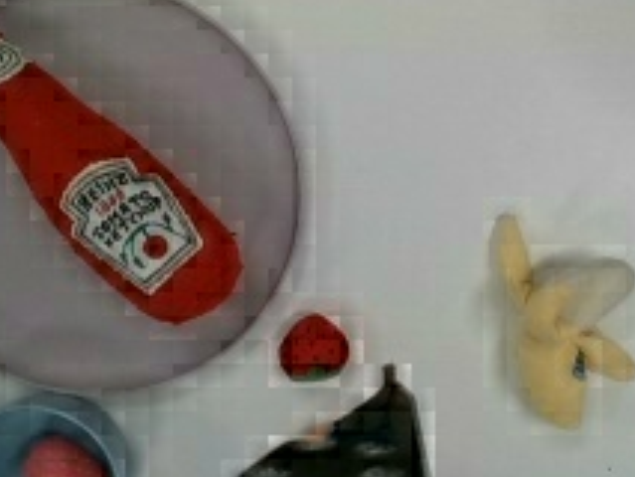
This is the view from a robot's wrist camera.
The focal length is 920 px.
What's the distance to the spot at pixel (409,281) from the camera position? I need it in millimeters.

~578 mm.

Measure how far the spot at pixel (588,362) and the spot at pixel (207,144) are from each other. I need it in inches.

~10.8 in.

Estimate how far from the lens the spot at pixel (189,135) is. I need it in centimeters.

~58.3 cm.

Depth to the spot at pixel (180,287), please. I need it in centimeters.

~53.2 cm.

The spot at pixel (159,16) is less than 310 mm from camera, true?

No.

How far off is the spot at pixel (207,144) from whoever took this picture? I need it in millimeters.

~583 mm.

